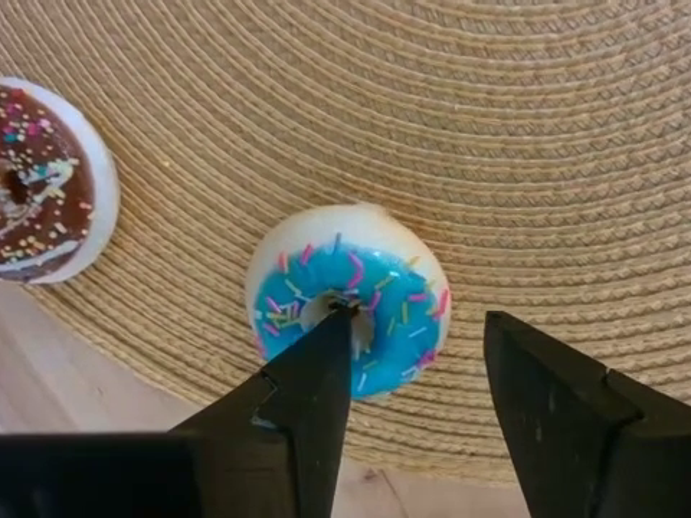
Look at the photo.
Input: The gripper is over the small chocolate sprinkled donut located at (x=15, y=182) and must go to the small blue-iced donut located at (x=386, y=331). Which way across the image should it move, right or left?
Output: right
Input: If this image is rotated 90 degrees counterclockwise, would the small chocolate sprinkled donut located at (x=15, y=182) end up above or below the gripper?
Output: below
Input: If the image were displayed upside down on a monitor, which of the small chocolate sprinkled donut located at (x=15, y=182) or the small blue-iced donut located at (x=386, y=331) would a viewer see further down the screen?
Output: the small chocolate sprinkled donut
